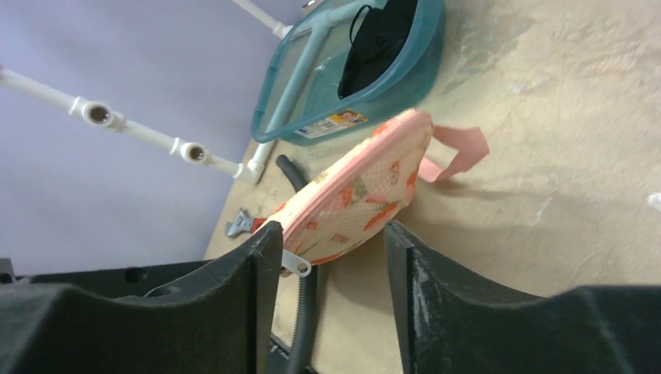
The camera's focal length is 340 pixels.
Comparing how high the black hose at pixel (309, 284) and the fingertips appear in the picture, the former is lower.
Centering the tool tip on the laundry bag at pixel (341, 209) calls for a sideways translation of 0.4 centimeters to the right.
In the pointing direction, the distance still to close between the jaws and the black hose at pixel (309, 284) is 9.9 centimeters.
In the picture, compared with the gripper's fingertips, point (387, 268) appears lower.
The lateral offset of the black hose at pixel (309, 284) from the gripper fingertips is 3.4 centimeters to the left.
